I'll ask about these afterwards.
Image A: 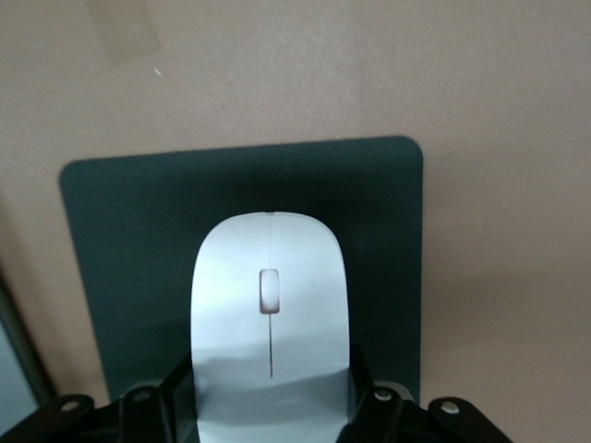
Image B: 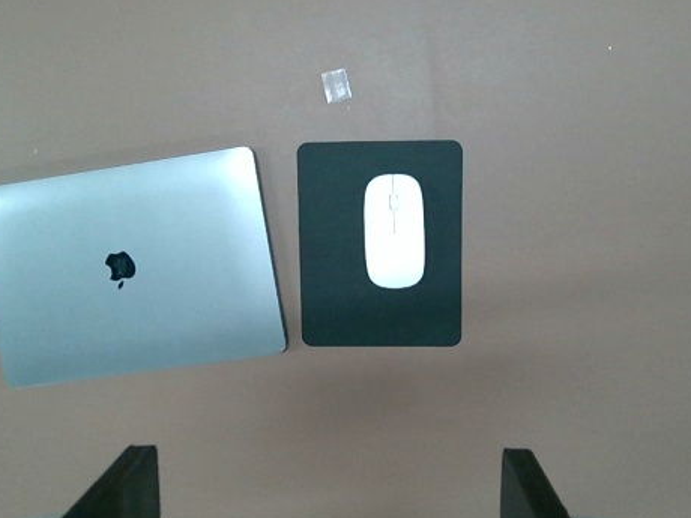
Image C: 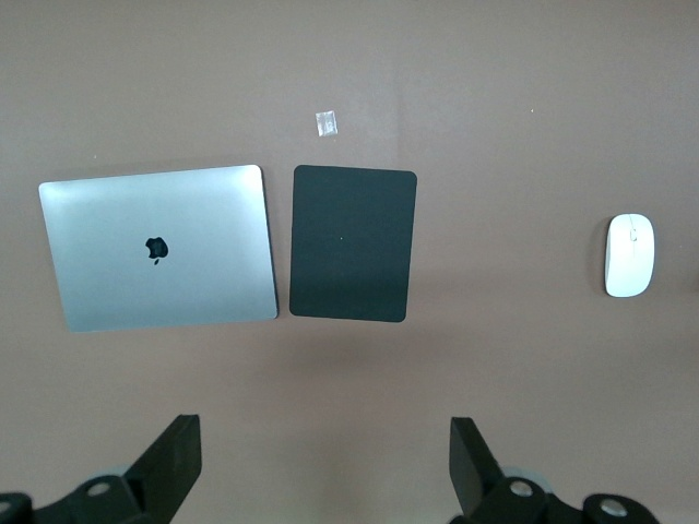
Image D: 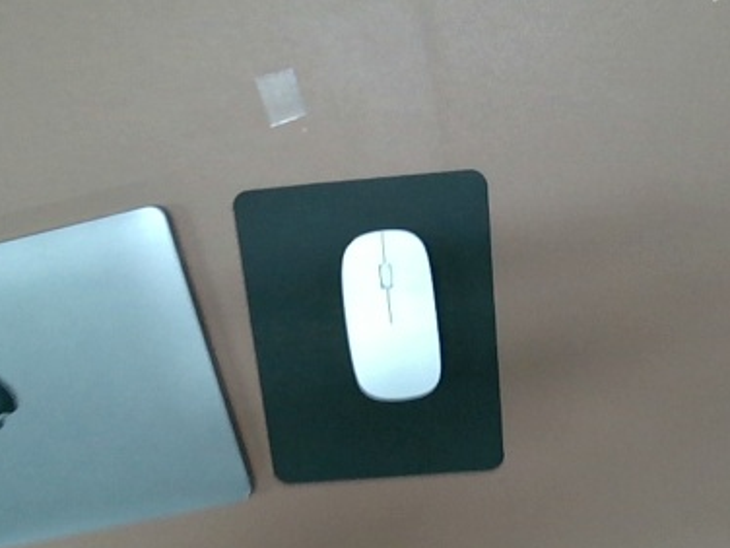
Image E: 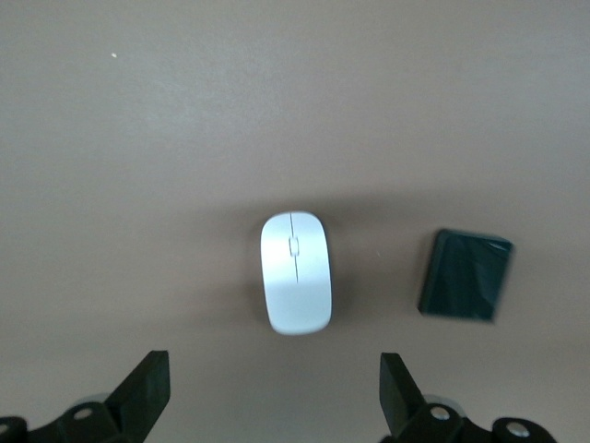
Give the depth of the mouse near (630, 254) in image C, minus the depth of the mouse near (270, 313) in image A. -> 16.8 inches
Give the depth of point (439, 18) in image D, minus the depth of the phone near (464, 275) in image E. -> 4.9 inches
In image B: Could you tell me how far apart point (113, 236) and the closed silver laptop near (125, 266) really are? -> about 1.3 inches
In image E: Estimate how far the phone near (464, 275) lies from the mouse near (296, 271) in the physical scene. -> about 6.3 inches
